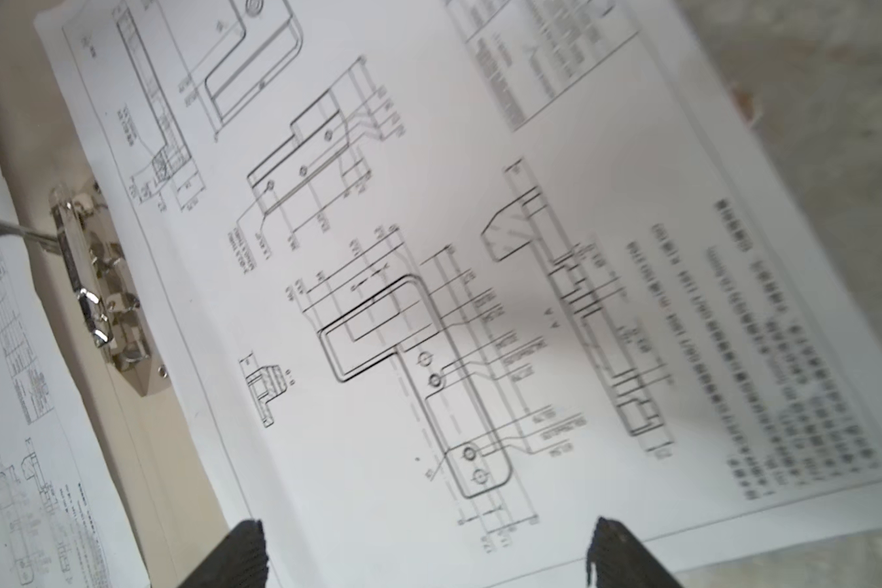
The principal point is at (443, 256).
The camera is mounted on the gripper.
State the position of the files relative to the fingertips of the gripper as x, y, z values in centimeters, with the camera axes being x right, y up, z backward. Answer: [0.2, 7.3, -5.2]
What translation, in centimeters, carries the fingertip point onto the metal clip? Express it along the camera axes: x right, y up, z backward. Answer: [-16.2, 5.4, -12.3]
